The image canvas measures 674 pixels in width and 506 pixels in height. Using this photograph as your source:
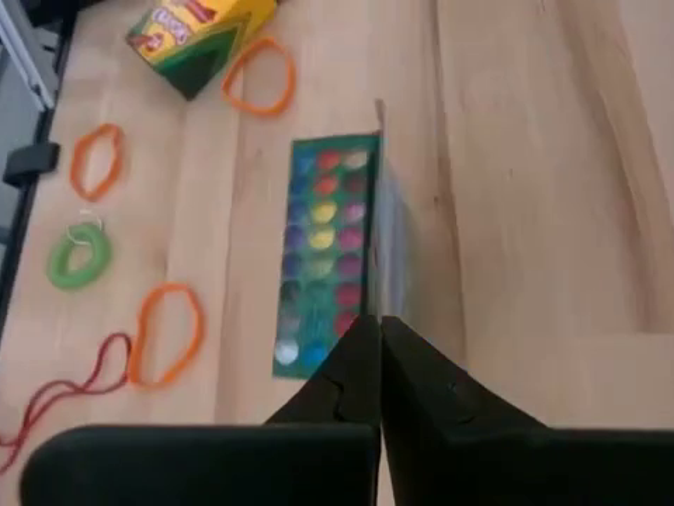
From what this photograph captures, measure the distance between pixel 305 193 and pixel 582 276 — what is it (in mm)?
141

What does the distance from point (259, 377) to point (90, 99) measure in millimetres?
293

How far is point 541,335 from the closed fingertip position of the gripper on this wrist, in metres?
0.124

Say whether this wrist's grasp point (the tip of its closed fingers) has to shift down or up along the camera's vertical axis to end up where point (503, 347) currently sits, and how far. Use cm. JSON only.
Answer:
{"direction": "down", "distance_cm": 2.4}

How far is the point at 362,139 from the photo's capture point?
0.444 ft

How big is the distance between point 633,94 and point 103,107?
375 millimetres

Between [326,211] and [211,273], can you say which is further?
[211,273]

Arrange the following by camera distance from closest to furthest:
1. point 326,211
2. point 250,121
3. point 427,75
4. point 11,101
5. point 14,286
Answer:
1. point 326,211
2. point 427,75
3. point 250,121
4. point 14,286
5. point 11,101

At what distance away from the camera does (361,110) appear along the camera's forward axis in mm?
278

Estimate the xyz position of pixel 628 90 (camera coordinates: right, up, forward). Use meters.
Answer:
(0.144, 0.080, 0.221)

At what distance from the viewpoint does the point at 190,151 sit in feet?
1.056

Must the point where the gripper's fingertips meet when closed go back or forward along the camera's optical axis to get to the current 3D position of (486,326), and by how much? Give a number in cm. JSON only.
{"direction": "forward", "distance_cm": 10.3}

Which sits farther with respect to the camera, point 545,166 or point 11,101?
point 11,101

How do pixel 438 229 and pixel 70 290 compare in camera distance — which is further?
pixel 70 290

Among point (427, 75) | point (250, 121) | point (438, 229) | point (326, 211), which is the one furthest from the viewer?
point (250, 121)

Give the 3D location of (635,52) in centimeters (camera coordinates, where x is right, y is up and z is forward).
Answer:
(15.0, 10.1, 22.5)

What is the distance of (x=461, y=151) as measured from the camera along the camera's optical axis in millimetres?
245

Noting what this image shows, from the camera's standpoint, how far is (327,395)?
6.6 centimetres

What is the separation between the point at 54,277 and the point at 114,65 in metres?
0.188

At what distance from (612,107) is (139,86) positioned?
334 millimetres

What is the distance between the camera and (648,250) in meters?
0.197

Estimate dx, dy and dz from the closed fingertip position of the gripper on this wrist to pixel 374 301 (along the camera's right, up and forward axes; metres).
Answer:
(-0.001, 0.006, 0.015)

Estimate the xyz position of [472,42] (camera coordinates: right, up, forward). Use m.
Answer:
(0.079, 0.122, 0.263)

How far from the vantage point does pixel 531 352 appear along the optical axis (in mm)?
202

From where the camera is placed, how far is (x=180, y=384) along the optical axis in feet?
0.871

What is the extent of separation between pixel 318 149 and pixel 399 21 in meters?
0.194

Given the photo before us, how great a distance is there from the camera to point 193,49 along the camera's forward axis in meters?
0.316
